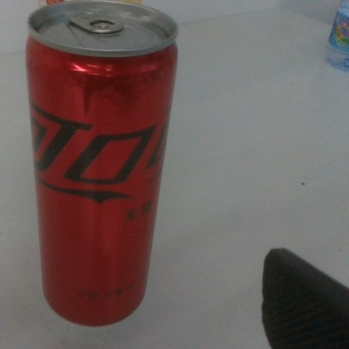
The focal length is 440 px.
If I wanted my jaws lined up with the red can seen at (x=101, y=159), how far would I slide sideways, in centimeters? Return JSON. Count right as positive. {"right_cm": -1.0}
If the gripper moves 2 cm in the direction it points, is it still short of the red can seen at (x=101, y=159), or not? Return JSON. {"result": true}
